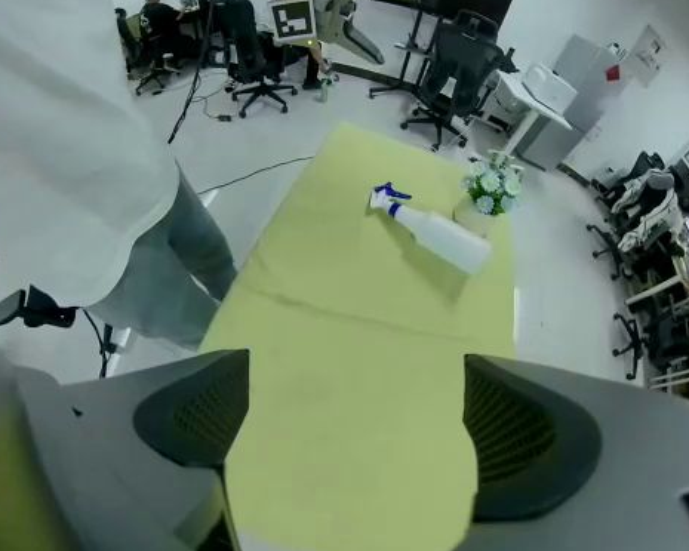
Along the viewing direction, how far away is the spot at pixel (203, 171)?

1360 millimetres, roughly.

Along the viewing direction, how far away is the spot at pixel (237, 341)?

370 millimetres, roughly.

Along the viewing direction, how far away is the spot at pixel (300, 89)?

1867 millimetres, roughly.

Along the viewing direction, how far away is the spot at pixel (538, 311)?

1269 millimetres, roughly.

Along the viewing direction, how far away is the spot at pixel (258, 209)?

1290 millimetres, roughly.

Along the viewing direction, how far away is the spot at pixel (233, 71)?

1317 millimetres, roughly.

